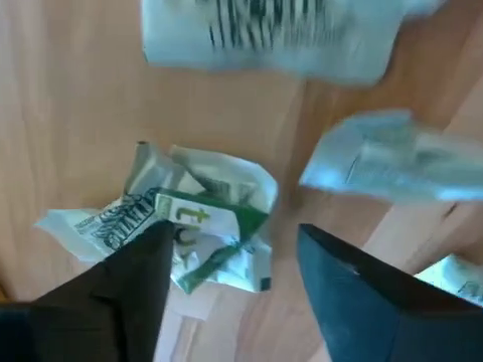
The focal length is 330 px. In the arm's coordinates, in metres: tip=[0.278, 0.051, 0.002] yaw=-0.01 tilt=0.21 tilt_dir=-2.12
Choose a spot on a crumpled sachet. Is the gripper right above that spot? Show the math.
Crumpled sachet: at (188, 226)
Going straight down, the gripper lands at: (240, 240)
Error right in the image ≈ -0.018 m
Error up in the image ≈ 0.006 m
Image right, in the arm's axes = (cos(yaw), sin(yaw)) = (cos(-0.01), sin(-0.01)) = (1.000, -0.010)
Image up, in the arm's axes = (-sin(yaw), cos(yaw)) = (0.010, 1.000)
Move = error right × image right + error up × image up = -0.018 × (1.000, -0.010) + 0.006 × (0.010, 1.000) = (-0.018, 0.006) m
New position = tip + move = (0.278, 0.051) + (-0.018, 0.006) = (0.260, 0.057) m
Distance to move = √((-0.018)² + 0.006²) = 0.019 m
Lined up (within 0.02 m)? 0.019 < 0.02, so yes
